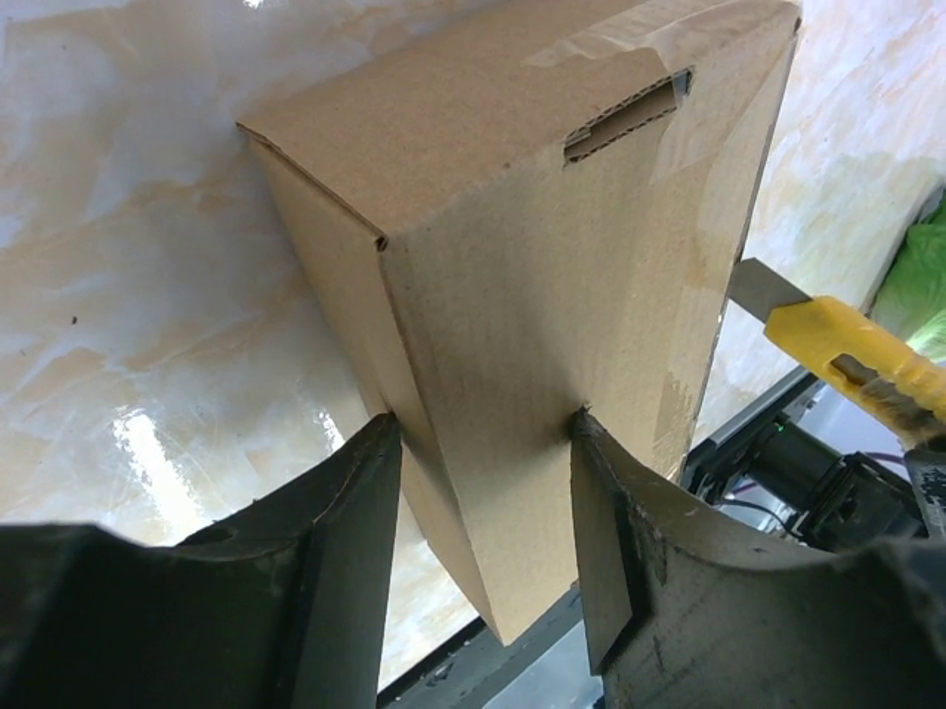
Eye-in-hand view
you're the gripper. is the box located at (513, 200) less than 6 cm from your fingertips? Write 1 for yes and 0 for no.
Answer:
0
